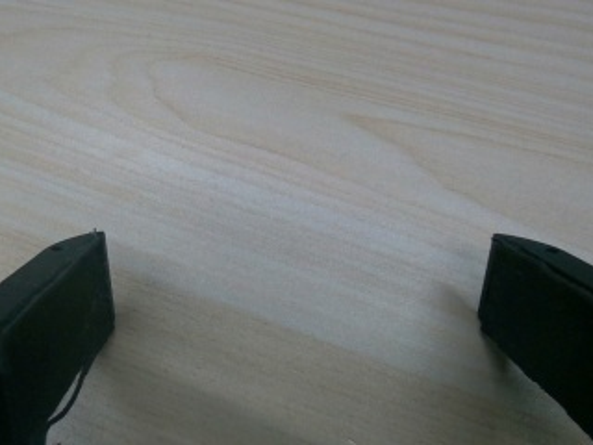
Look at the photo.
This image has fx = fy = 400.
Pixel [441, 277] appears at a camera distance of 0.109 m.
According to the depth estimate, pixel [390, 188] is 0.121 m from the camera.
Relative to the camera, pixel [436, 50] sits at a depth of 0.149 m.
